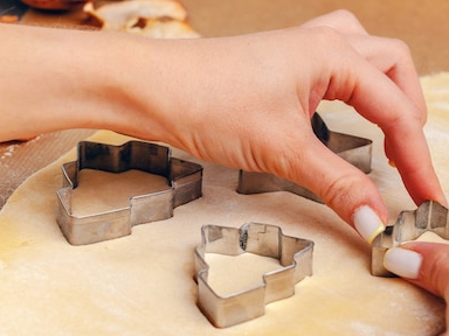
* **distance camera to the metal cookie cutter located at (138, 204):** 623 millimeters
* **camera depth of point (402, 74):** 679 millimeters
* **measured distance the metal cookie cutter located at (138, 204) to point (42, 214):** 47 millimeters
* **point (405, 153) depth estimate:** 637 millimeters
* **depth to point (42, 214):** 634 millimeters
